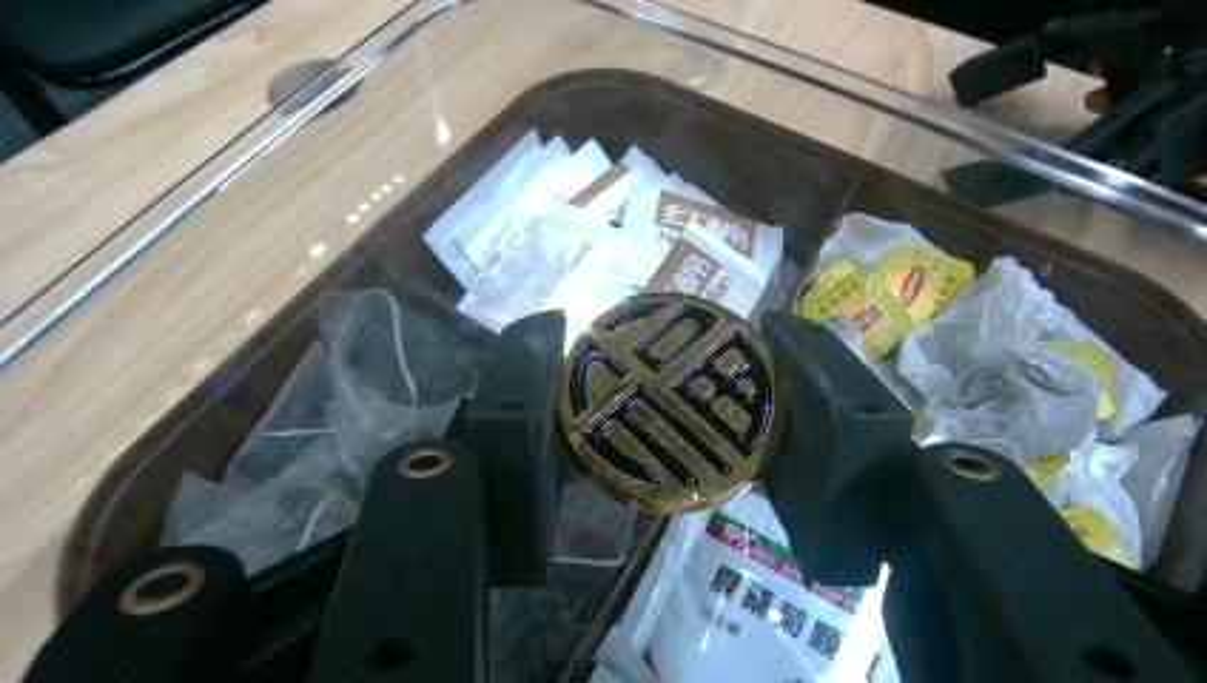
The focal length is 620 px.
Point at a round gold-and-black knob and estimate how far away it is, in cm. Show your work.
Position in the image: (670, 399)
Edge pixels: (596, 478), (749, 325)
Span in the image = √((749 - 596)² + (478 - 325)²) = 216 px
True span ≈ 3.4 cm
Depth = focal length · true span / span in the image = 620 · 3.4 / 216 = 9.8 cm
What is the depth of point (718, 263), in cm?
23.8
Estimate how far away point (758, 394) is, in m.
0.093
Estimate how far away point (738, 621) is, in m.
0.158
